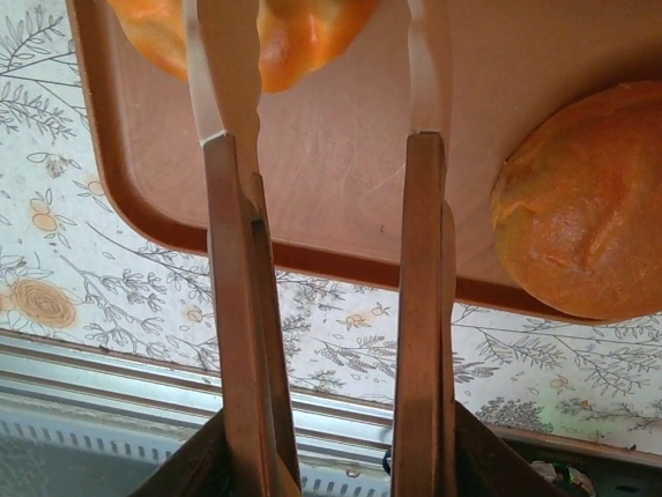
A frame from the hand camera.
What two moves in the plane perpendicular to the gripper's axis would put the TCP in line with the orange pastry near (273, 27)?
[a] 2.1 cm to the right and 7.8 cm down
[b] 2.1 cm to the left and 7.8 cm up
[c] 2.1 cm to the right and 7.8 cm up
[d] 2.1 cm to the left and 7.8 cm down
b

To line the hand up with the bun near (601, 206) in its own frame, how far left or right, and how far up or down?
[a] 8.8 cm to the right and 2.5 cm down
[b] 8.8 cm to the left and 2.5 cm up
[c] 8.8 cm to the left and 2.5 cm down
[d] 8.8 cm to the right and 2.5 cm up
d

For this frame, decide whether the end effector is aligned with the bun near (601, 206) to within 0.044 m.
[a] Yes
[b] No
b

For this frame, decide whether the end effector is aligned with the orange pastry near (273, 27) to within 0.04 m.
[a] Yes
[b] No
b

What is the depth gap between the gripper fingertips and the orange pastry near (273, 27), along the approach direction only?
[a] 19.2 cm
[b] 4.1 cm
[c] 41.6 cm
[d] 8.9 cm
d

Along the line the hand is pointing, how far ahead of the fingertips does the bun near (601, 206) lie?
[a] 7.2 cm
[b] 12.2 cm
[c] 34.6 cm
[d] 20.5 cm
a

